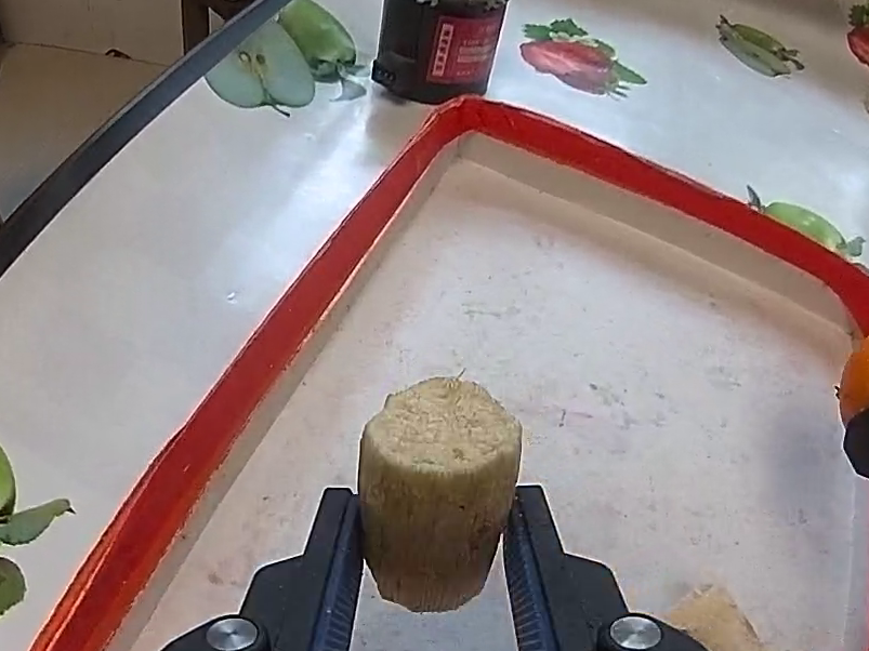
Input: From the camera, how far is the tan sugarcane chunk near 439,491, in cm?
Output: 9.8 cm.
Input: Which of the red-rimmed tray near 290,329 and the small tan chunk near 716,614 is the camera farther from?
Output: The red-rimmed tray.
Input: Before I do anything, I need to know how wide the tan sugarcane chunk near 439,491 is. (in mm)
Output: 25 mm.
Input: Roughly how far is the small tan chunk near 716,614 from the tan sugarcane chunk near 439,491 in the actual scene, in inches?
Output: 3.6 in.
